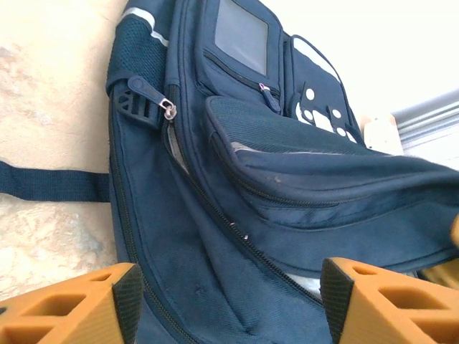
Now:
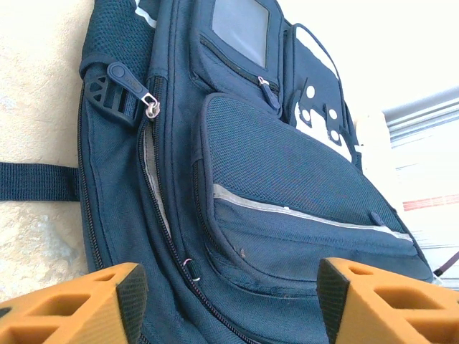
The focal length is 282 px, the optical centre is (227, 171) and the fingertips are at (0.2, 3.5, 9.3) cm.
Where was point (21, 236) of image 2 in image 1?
[58, 231]
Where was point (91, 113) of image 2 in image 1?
[121, 121]
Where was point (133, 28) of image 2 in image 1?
[150, 48]
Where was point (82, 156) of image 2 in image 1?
[117, 158]
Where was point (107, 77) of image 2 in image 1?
[130, 89]
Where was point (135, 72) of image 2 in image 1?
[155, 84]
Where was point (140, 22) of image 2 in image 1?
[156, 43]
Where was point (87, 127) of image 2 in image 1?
[119, 133]
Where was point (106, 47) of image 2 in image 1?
[130, 66]
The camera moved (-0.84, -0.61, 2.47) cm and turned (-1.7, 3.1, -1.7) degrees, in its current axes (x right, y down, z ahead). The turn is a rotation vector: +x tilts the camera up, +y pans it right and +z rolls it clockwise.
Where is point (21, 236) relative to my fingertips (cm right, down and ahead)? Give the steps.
Match in image 1: (58, 231)
Lens distortion: small
Corrected for the turn = (58, 231) rotated by (1.7, -3.1, 1.7) degrees = (36, 219)
Parallax in y = 219 − 236 = -17 px
Pixels from centre = 219 − 171 = 48 px
Depth = (focal length × move down − pixels from centre × move ahead) ÷ parallax = (282 × (-0.61) − 48 × 2.47) ÷ (-17) = (-172.02 − 118.56) ÷ (-17) = -290.58 ÷ (-17) = 17.1 cm
Right of the camera = (x − centre x) × depth ÷ focal length = (21 − 227) × 17.1 ÷ 282 = -12.5 cm
Down from the camera = (y − centre y) × depth ÷ focal length = (236 − 171) × 17.1 ÷ 282 = 3.9 cm
From the fingertips = (right, down, depth) − fingertips = (-12.5, 3.9, 17.1) − (0.2, 3.5, 9.3) = (-12.7, 0.4, 7.8) cm
If I closed now, would that point be between the fingertips? no
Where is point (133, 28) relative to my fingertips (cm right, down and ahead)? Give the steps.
Match in image 1: (150, 48)
Lens distortion: small
Corrected for the turn = (150, 48) rotated by (1.7, -3.1, 1.7) degrees = (136, 33)
Parallax in y = 33 − 28 = 5 px, too small to triangulate
Depth ≈ 19.5 cm
Right of the camera = (x − centre x) × depth ÷ focal length = (133 − 227) × 19.5 ÷ 282 = -6.5 cm
Down from the camera = (y − centre y) × depth ÷ focal length = (28 − 171) × 19.5 ÷ 282 = -9.9 cm
From the fingertips = (right, down, depth) − fingertips = (-6.5, -9.9, 19.5) − (0.2, 3.5, 9.3) = (-6.7, -13.4, 10.2) cm
If I closed now, would that point be between the fingertips? no
